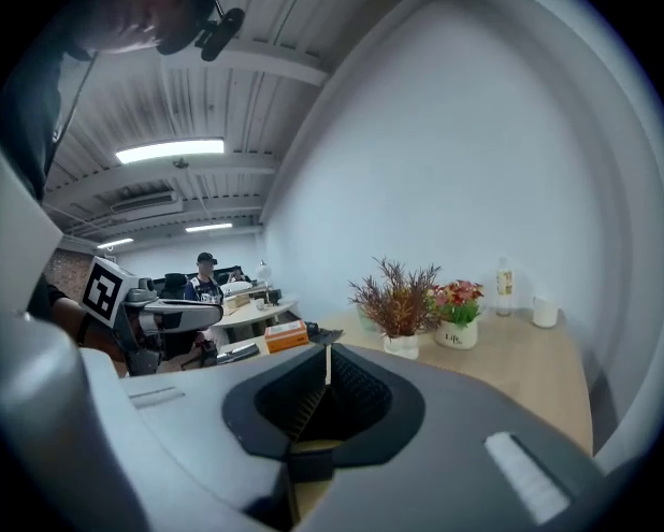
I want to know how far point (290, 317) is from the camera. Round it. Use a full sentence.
The z-distance from the camera to point (290, 317) is 3.3 m.
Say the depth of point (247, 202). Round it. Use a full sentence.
Point (247, 202) is at a depth of 4.1 m.
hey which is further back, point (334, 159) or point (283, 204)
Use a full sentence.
Depth comparison of point (334, 159) and point (283, 204): the farther is point (283, 204).
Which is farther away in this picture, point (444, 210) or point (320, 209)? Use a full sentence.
Given point (444, 210) and point (320, 209), the farther one from the lens is point (320, 209).
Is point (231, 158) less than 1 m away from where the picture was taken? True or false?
False
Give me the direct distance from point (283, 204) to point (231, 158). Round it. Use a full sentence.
The segment joining point (283, 204) and point (231, 158) has a length of 1.3 m.
